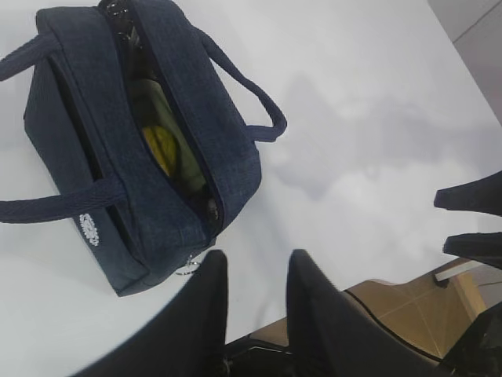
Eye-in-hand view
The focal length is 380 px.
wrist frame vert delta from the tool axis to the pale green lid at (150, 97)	Up: 0.9cm.
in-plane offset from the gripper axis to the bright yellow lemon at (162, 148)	Left: 8.7cm / down: 3.0cm.
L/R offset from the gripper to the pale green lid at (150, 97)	Left: 10.7cm.
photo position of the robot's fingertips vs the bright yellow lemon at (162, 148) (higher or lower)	Lower.
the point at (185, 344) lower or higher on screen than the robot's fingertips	Lower.
